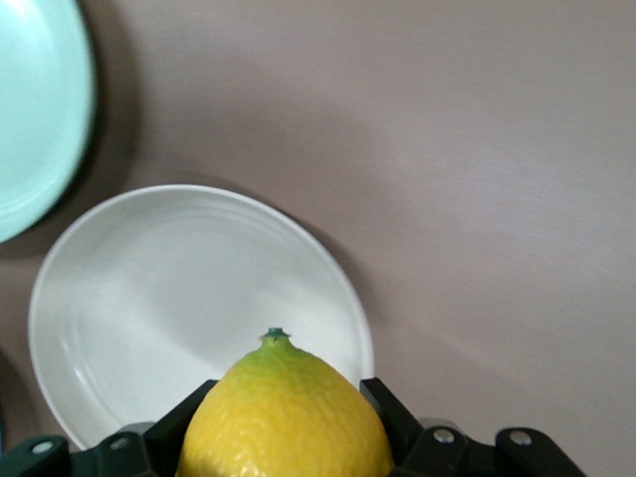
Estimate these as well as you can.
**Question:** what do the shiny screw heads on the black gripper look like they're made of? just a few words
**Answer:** silvery metal

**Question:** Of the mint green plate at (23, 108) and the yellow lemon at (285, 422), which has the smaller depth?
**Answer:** The yellow lemon is in front.

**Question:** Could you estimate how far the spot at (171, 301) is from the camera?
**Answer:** It's 252 mm away.

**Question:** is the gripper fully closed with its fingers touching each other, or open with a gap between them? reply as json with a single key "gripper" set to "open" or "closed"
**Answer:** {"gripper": "open"}

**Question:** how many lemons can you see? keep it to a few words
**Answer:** just one

